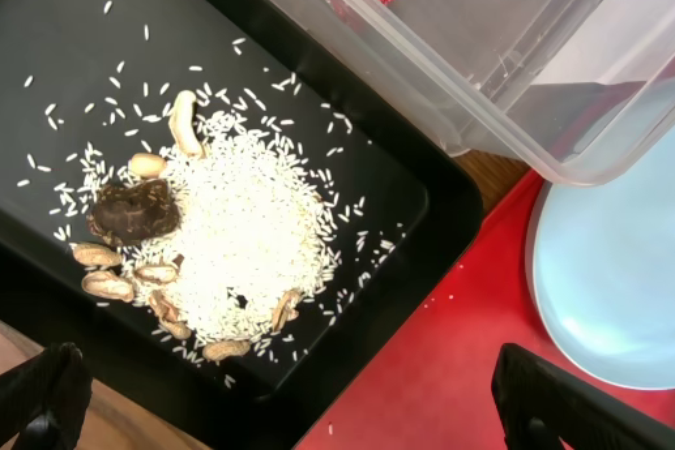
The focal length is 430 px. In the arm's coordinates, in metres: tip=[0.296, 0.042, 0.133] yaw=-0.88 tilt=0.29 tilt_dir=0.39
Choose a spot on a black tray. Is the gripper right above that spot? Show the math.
Black tray: pixel (31, 30)
Where the gripper would land: (267, 233)
Gap right in the image ≈ -0.114 m
Gap up in the image ≈ 0.102 m
Image right, in the arm's axes = (cos(yaw), sin(yaw)) = (cos(-0.88), sin(-0.88)) = (0.637, -0.771)
Image up, in the arm's axes = (-sin(yaw), cos(yaw)) = (0.771, 0.637)
Move = gap right · image right + gap up · image up = -0.114 · (0.637, -0.771) + 0.102 · (0.771, 0.637) = (0.006, 0.153) m
New position = tip + move = (0.296, 0.042) + (0.006, 0.153) = (0.302, 0.195) m
Distance to move = √(0.006² + 0.153²) = 0.153 m
Lined up (within 0.02 m)? 0.153 ≥ 0.02, so no
